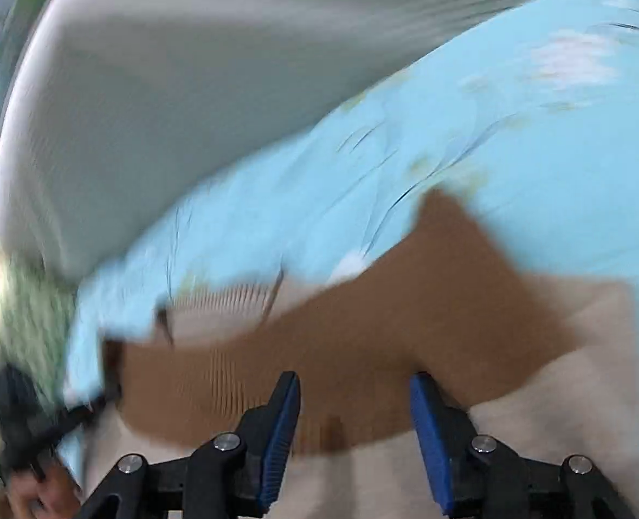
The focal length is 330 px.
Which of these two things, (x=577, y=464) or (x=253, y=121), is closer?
(x=577, y=464)

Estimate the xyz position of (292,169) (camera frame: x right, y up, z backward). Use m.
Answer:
(-0.023, 0.075, -0.270)

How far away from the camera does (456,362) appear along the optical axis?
0.099 metres

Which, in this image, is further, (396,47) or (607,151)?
(396,47)

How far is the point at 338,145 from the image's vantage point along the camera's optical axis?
24.6 cm

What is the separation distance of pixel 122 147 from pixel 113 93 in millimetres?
69

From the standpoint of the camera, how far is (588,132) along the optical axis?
11.2cm

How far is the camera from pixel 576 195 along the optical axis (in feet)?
0.349

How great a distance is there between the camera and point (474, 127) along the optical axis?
16.2 centimetres

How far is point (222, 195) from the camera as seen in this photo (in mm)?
303

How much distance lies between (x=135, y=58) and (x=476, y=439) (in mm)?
377

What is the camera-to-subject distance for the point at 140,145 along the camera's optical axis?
322 mm

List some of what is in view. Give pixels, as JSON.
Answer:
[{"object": "folded sweater", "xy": [547, 452]}, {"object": "green patterned pillow", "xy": [16, 306]}]

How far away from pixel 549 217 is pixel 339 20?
227 mm

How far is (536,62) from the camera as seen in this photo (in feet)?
0.490

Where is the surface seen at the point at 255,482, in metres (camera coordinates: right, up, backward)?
(-0.016, -0.050, -0.063)

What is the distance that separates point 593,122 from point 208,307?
268mm

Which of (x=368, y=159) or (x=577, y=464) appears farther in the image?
(x=368, y=159)
